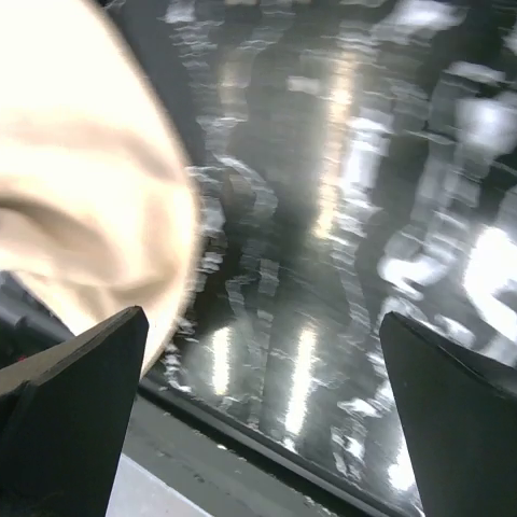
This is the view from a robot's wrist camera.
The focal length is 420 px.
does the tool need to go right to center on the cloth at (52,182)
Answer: nope
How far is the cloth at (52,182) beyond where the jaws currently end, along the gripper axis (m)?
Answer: around 0.156 metres
